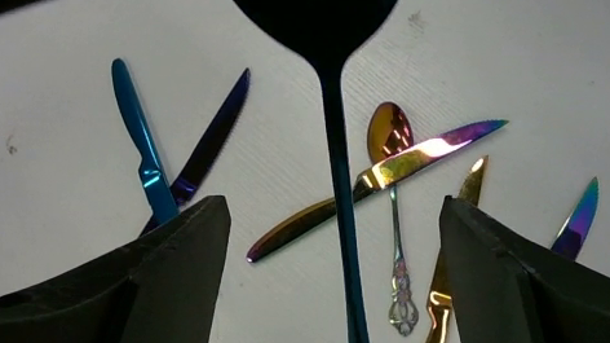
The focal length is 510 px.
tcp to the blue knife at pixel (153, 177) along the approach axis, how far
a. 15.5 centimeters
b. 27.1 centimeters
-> a. 15.5 centimeters
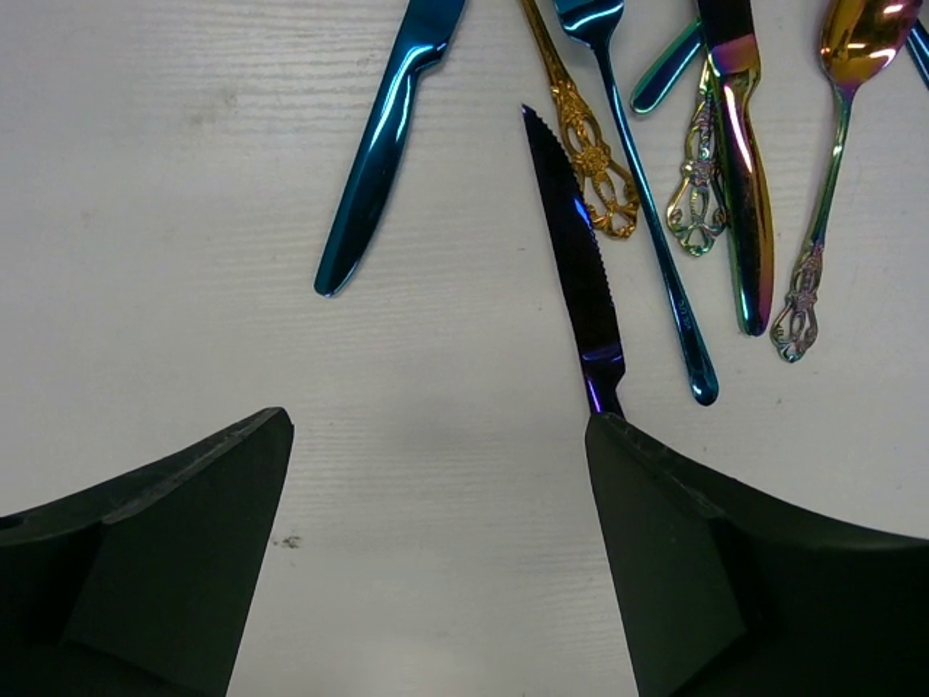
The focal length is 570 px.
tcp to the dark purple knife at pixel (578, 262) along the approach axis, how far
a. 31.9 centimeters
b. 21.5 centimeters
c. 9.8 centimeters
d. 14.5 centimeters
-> c. 9.8 centimeters
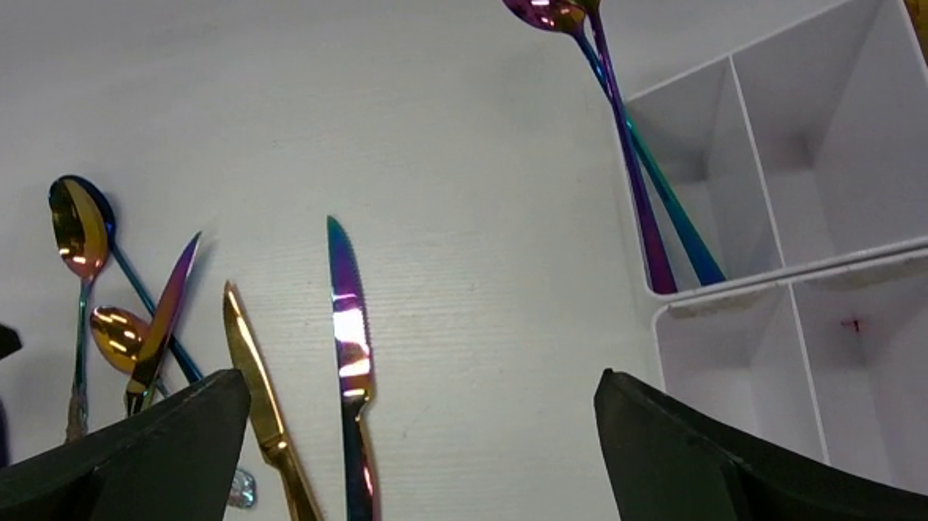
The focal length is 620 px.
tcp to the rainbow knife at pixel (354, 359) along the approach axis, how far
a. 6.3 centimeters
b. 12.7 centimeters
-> b. 12.7 centimeters
